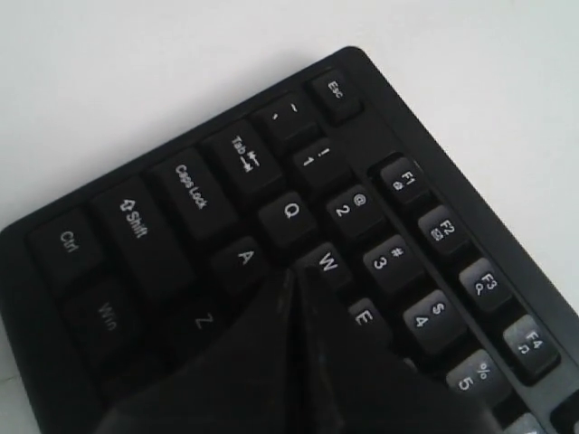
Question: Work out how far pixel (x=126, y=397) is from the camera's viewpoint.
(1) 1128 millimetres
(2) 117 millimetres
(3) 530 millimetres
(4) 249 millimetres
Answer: (2) 117 millimetres

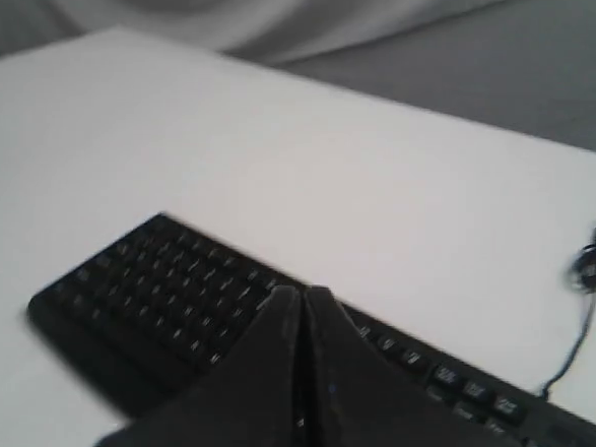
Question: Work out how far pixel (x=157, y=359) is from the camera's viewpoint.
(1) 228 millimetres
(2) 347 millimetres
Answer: (2) 347 millimetres

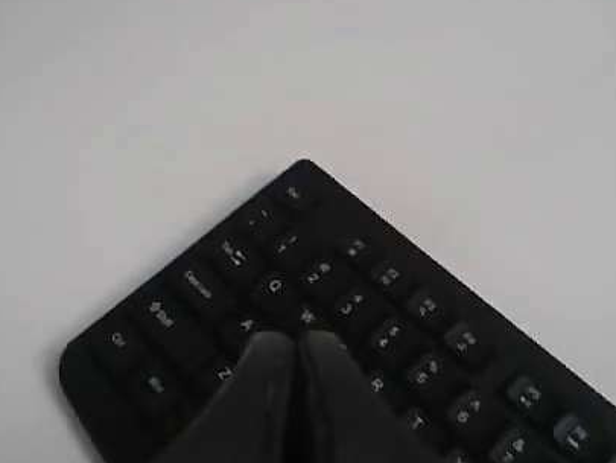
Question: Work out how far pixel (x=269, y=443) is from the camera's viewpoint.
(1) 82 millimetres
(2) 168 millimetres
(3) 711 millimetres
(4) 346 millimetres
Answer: (1) 82 millimetres

